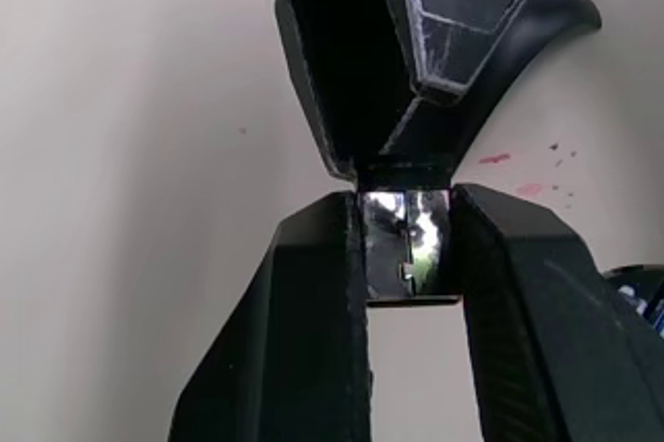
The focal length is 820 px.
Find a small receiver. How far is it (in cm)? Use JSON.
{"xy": [410, 250], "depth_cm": 9.8}
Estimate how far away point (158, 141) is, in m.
0.365
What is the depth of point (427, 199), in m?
0.099
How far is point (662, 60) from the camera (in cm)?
30.9
